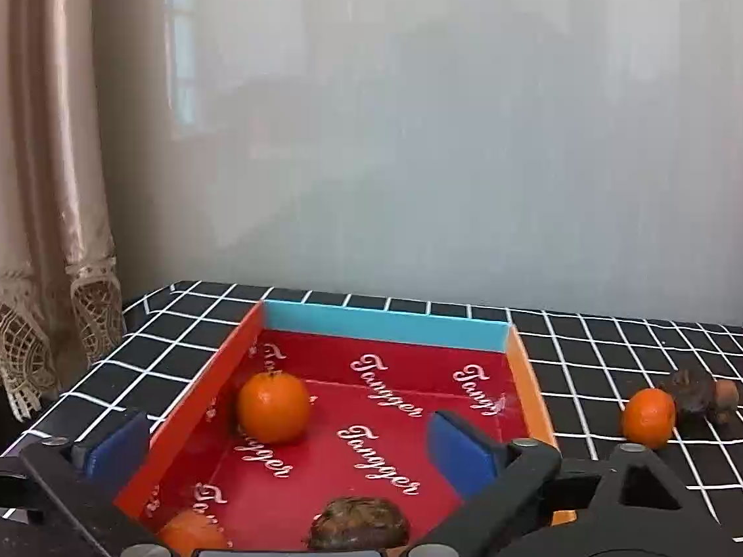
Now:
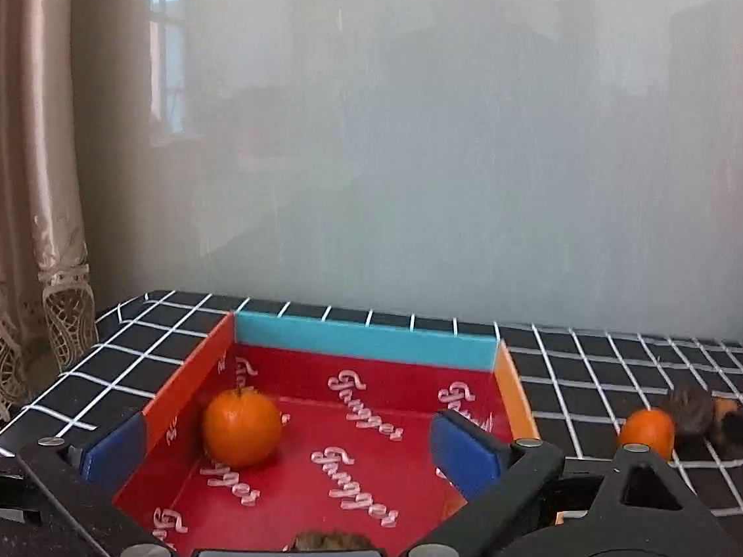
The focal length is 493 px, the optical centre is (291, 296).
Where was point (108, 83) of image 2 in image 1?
[129, 81]
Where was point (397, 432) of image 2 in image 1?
[417, 410]
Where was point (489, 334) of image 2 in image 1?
[502, 318]
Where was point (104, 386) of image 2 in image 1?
[139, 373]
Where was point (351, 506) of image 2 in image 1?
[376, 477]
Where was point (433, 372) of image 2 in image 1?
[450, 353]
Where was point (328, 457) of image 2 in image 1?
[354, 433]
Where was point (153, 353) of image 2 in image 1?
[184, 341]
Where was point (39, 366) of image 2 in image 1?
[66, 357]
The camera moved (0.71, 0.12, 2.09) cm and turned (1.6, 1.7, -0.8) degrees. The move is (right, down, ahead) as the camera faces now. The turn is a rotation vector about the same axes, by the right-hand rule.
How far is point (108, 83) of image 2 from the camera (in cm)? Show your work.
Match in image 1: (129, 81)
Lens distortion: too large to triangulate
Depth ≈ 47.5 cm
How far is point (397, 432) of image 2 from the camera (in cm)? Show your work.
Match in image 1: (417, 410)
Lens distortion: small
Without the rotation = (417, 410) rotated by (-1.6, -1.7, 0.8) degrees = (401, 425)
Parallax in y = 425 - 432 = -7 px, too small to triangulate
Depth ≈ 27.7 cm
